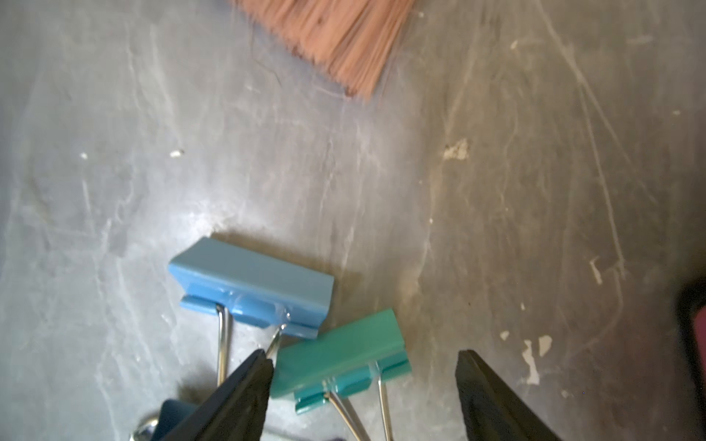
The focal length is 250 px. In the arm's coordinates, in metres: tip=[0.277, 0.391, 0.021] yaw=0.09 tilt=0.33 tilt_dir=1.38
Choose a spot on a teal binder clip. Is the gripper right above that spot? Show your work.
Teal binder clip: at (340, 354)
Spot straight below the gripper: (361, 362)
Error right in the image: about -0.008 m
Error up in the image: about 0.002 m
Image right, in the arm's axes = (cos(yaw), sin(yaw)) = (cos(0.09), sin(0.09)) = (0.996, 0.090)
Image up, in the arm's axes = (-sin(yaw), cos(yaw)) = (-0.090, 0.996)
Move = error right * image right + error up * image up = -0.008 * (0.996, 0.090) + 0.002 * (-0.090, 0.996) = (-0.008, 0.001) m
Goal = tip + move = (0.277, 0.391) + (-0.008, 0.001) = (0.269, 0.392) m
Distance to move = sqrt((-0.008)^2 + 0.001^2) = 0.008 m
Lined up (within 0.02 m)? 0.008 < 0.02, so yes
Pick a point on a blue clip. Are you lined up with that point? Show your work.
Blue clip: at (252, 283)
Spot straight below the gripper: (361, 362)
Error right in the image: about -0.037 m
Error up in the image: about 0.031 m
Image right, in the arm's axes = (cos(yaw), sin(yaw)) = (cos(0.09), sin(0.09)) = (0.996, 0.090)
Image up, in the arm's axes = (-sin(yaw), cos(yaw)) = (-0.090, 0.996)
Move = error right * image right + error up * image up = -0.037 * (0.996, 0.090) + 0.031 * (-0.090, 0.996) = (-0.040, 0.028) m
Goal = tip + move = (0.277, 0.391) + (-0.040, 0.028) = (0.237, 0.419) m
Distance to move = sqrt((-0.040)^2 + 0.028^2) = 0.049 m
Lined up (within 0.02 m)? 0.049 >= 0.02, so no
